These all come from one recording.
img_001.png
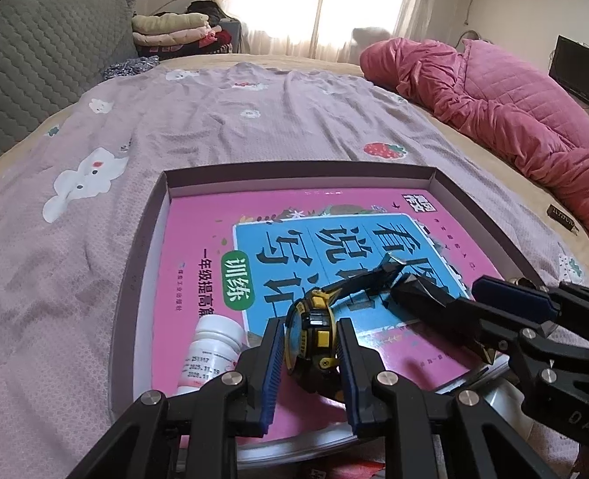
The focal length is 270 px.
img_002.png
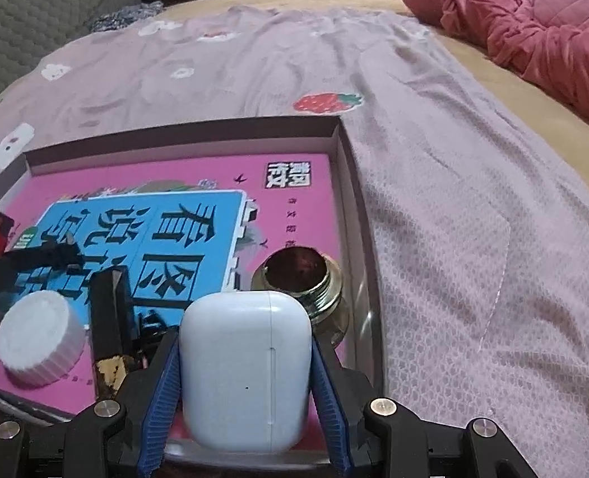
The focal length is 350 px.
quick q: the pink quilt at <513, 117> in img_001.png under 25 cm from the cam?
No
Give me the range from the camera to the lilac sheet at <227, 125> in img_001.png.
Around 38.1 cm
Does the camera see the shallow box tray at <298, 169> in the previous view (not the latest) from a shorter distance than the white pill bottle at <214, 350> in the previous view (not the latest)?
No
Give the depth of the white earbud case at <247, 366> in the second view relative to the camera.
Around 10.0 cm
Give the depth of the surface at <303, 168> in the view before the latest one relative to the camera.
Around 25.8 cm
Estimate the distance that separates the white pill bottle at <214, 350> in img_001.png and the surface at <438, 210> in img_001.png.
Around 26.4 cm
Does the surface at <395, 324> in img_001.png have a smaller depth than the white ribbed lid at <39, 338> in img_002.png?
No
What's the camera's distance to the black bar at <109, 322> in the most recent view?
Around 12.9 cm
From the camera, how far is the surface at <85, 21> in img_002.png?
Around 98.6 cm
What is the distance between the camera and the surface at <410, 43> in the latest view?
Around 49.8 cm
